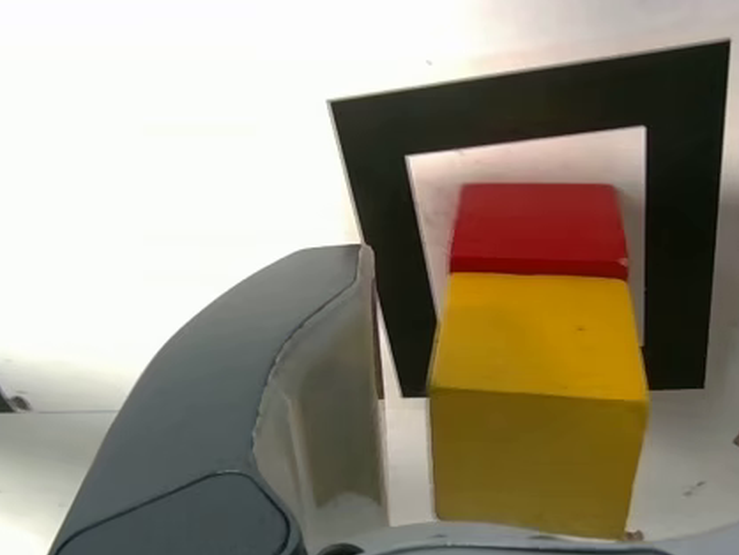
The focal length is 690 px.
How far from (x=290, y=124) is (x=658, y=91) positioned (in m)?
0.094

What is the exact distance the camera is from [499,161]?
0.612ft

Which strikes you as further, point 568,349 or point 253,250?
point 253,250

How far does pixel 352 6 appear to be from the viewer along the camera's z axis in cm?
17.2

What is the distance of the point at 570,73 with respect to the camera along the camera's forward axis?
171 mm

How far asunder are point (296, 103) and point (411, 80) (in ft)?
0.105

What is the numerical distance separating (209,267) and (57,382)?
0.097 m

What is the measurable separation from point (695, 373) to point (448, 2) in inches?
5.24

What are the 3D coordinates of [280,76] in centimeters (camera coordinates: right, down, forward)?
(-2.4, -5.3, 18.5)

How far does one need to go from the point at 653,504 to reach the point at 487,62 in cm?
17.0

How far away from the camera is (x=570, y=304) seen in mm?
146

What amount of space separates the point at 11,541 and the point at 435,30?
33.5 cm

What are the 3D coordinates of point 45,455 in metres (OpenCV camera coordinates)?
(-0.145, 0.079, 0.301)

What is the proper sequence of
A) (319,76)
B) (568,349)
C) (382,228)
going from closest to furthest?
(568,349) → (319,76) → (382,228)

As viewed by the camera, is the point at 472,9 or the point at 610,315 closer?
the point at 610,315

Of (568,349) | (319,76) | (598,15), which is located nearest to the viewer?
(568,349)

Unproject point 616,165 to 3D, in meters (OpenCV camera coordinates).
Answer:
(0.064, -0.029, 0.181)

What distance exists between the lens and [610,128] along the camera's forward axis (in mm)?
176

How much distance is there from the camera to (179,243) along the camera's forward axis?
0.221 metres

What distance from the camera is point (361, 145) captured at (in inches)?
7.54

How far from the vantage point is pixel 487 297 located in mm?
151

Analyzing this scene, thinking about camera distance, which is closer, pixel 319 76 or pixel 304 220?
pixel 319 76

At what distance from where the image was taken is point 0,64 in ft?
0.651
